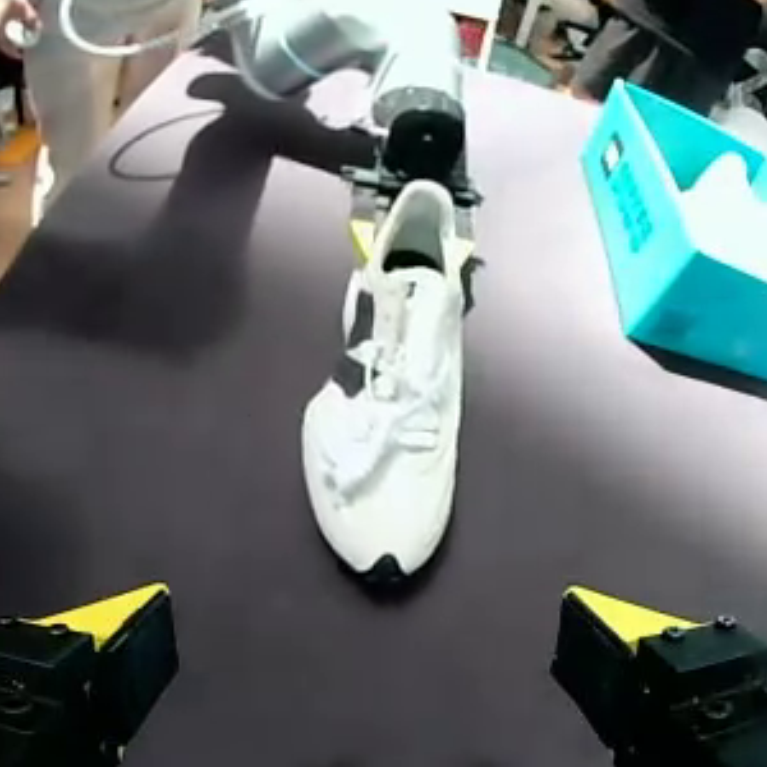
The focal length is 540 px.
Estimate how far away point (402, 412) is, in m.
0.345
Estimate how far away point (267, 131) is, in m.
0.613
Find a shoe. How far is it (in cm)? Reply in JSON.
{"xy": [379, 425], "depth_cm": 34.5}
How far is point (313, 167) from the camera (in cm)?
58.4
